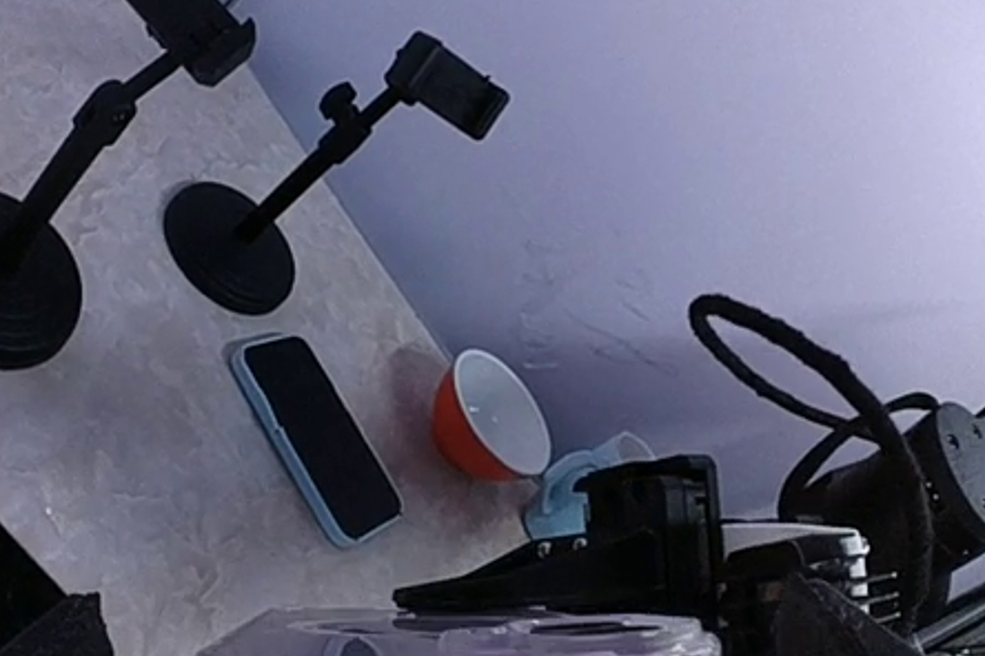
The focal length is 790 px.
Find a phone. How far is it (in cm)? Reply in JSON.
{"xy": [347, 486], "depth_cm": 49.8}
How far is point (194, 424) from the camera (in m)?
0.448
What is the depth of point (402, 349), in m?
0.678
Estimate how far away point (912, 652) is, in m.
0.069
